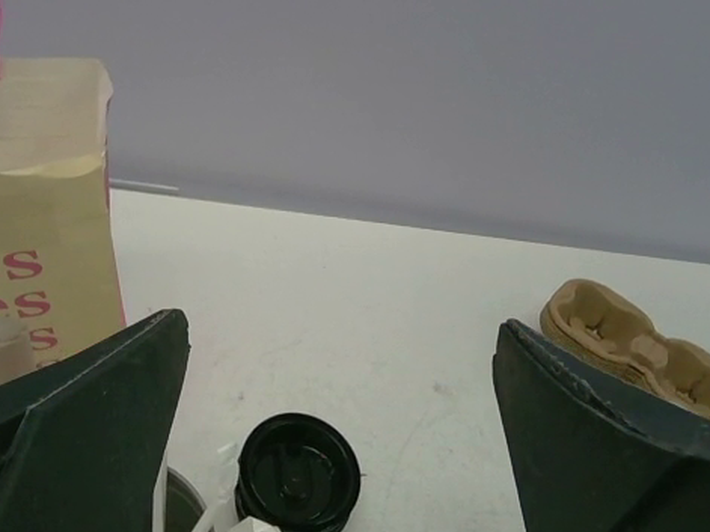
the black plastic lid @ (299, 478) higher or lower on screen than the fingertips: lower
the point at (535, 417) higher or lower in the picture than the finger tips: lower
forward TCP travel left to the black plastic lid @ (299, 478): 68mm
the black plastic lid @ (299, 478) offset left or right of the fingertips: left by 40mm
